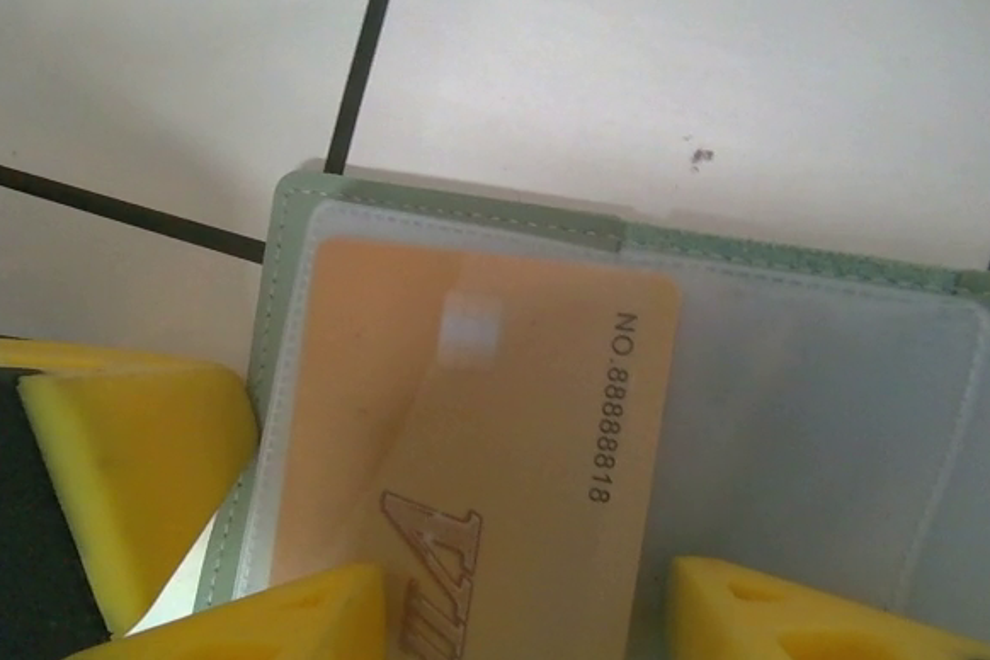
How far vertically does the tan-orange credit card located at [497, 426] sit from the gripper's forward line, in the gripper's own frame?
22 millimeters up.
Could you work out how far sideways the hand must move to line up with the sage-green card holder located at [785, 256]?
35 millimeters to the right.
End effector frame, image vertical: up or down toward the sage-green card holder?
Up.
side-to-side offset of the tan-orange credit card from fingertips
4 millimeters to the left.
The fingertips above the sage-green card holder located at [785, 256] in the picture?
No.
